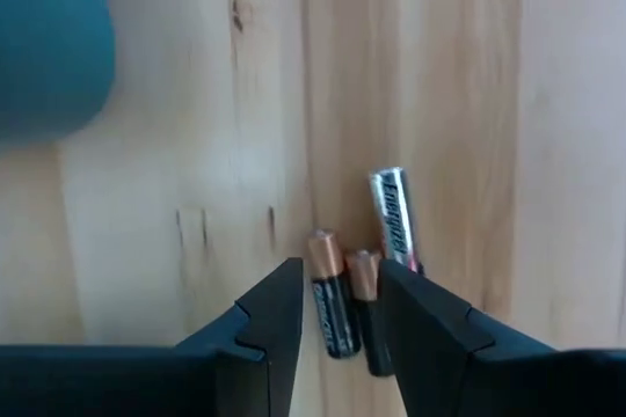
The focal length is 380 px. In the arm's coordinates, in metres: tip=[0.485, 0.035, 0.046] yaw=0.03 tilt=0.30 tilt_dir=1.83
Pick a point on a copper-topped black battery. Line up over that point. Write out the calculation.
Copper-topped black battery: at (329, 307)
Where the gripper would land: (342, 259)
Error right in the image ≈ -0.005 m
Error up in the image ≈ -0.017 m
Image right, in the arm's axes = (cos(yaw), sin(yaw)) = (cos(0.03), sin(0.03)) = (1.000, 0.030)
Image up, in the arm's axes = (-sin(yaw), cos(yaw)) = (-0.030, 1.000)
Move = error right × image right + error up × image up = -0.005 × (1.000, 0.030) + (-0.017) × (-0.030, 1.000) = (-0.004, -0.017) m
New position = tip + move = (0.485, 0.035) + (-0.004, -0.017) = (0.481, 0.018) m
Distance to move = √((-0.004)² + (-0.017)²) = 0.017 m
Lined up to begin with (within 0.02 m)? 0.017 < 0.02, so yes
